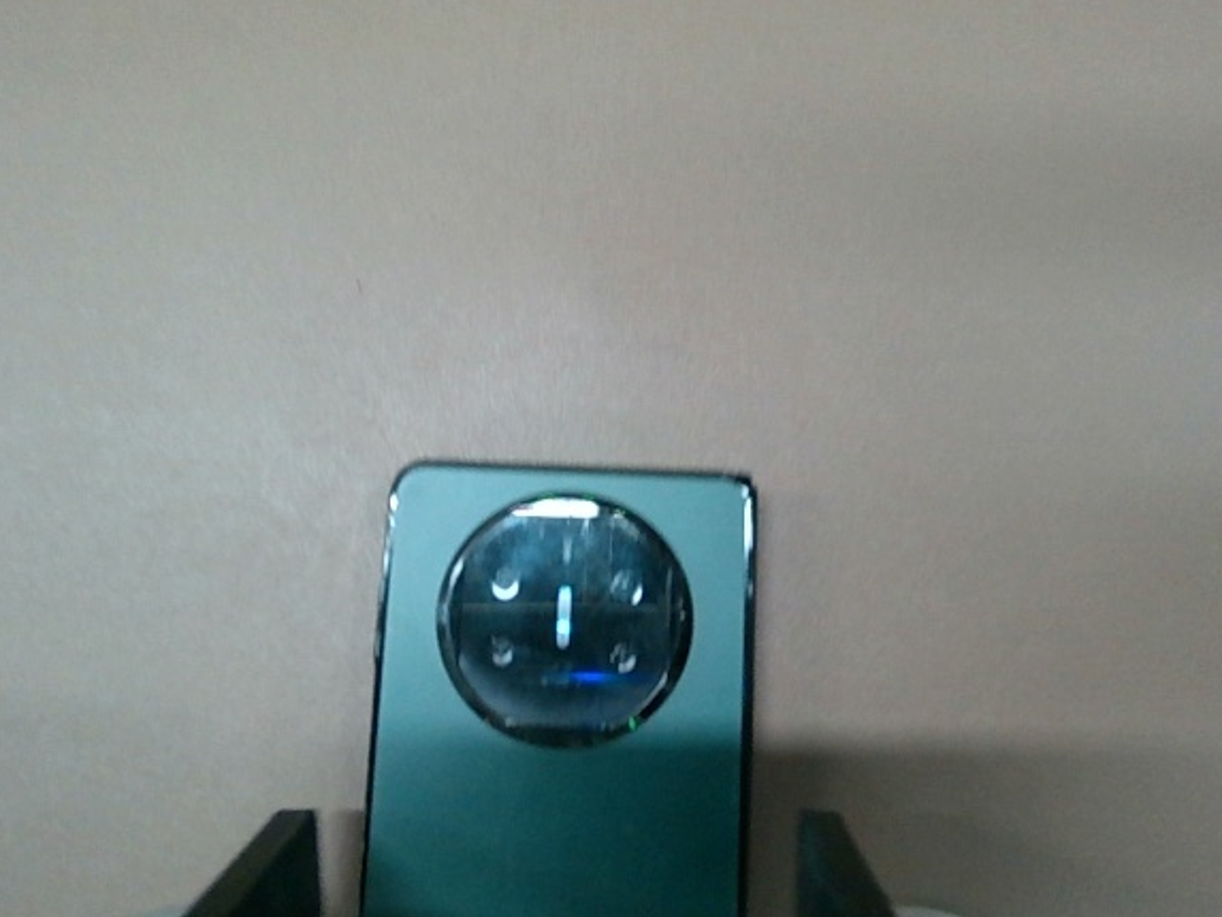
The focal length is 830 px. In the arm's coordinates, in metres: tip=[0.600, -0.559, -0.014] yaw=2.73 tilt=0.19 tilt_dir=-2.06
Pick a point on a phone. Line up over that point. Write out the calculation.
Phone: pixel (553, 866)
Spot straight below the gripper: (558, 831)
Gap right in the image ≈ 0.000 m
Gap up in the image ≈ -0.002 m
Image right, in the arm's axes = (cos(yaw), sin(yaw)) = (cos(2.73), sin(2.73)) = (-0.916, 0.400)
Image up, in the arm's axes = (-sin(yaw), cos(yaw)) = (-0.400, -0.916)
Move = gap right × image right + gap up × image up = 0.000 × (-0.916, 0.400) + (-0.002) × (-0.400, -0.916) = (0.001, 0.002) m
Target = tip + move = (0.600, -0.559) + (0.001, 0.002) = (0.601, -0.557) m
Distance to move = √(0.001² + 0.002²) = 0.002 m
Lined up before moving (within 0.02 m)? 0.002 < 0.02, so yes
